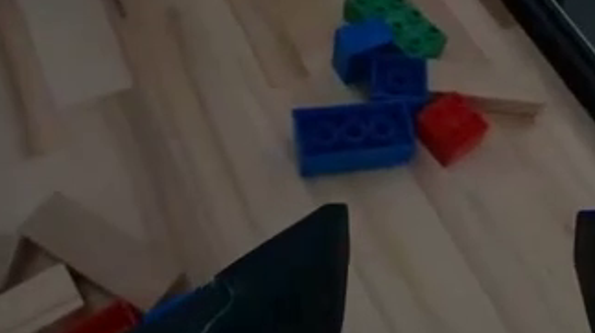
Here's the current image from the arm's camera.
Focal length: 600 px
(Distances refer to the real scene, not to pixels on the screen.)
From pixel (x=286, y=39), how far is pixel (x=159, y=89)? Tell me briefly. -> From pixel (x=286, y=39) to pixel (x=159, y=89) it is 8.3 centimeters.
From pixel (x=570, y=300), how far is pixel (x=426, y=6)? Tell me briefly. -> From pixel (x=570, y=300) to pixel (x=426, y=6) it is 21.6 centimeters.
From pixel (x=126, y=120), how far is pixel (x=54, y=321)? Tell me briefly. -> From pixel (x=126, y=120) to pixel (x=54, y=321) it is 11.4 centimeters.
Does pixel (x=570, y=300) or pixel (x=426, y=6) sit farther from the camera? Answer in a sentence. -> Between pixel (x=570, y=300) and pixel (x=426, y=6), the object deeper in the scene is pixel (x=426, y=6).
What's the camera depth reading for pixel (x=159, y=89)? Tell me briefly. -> The depth of pixel (x=159, y=89) is 36.5 centimeters.
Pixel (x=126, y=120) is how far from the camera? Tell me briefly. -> The camera is separated from pixel (x=126, y=120) by 35.4 centimeters.
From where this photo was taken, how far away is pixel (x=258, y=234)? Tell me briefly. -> Pixel (x=258, y=234) has a depth from the camera of 32.4 centimeters.
